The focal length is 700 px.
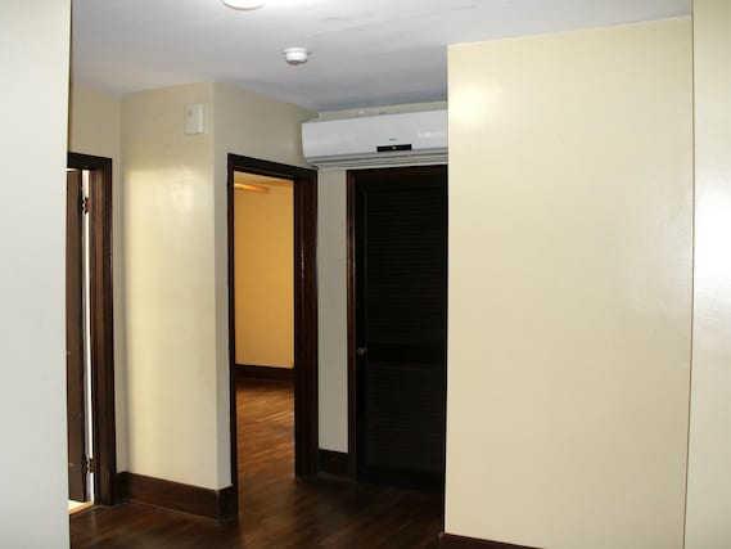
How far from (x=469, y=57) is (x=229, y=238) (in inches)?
67.9

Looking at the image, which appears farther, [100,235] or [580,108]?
[100,235]

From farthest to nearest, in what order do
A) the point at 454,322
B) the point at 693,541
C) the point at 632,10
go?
the point at 454,322
the point at 632,10
the point at 693,541

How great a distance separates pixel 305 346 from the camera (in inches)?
188

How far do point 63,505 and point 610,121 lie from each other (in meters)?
2.55

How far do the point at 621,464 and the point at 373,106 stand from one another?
2692 mm

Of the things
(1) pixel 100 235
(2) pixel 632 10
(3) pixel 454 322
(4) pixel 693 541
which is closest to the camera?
(4) pixel 693 541

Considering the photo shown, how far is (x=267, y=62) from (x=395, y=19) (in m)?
0.90

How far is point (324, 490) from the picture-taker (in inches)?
177

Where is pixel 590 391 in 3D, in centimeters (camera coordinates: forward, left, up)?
(308, -100, -52)

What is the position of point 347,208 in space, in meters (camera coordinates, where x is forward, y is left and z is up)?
(4.66, 0.12, 0.44)

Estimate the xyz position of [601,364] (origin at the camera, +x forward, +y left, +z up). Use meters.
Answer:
(3.06, -1.05, -0.40)

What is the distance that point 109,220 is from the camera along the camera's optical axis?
425 cm

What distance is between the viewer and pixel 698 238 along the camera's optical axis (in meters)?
2.35

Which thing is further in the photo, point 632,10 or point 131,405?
point 131,405

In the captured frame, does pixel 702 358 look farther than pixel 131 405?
No

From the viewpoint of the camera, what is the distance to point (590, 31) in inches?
119

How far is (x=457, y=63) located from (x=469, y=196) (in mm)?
629

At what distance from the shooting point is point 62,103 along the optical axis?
1717mm

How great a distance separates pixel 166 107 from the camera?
4.14 metres

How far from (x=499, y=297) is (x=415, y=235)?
4.23 ft

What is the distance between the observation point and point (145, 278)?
4.24m

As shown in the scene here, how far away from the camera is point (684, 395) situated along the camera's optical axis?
2922 millimetres
